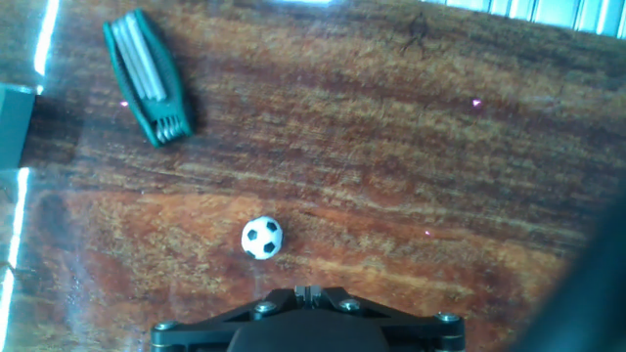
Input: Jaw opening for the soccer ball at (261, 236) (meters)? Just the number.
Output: 0.033
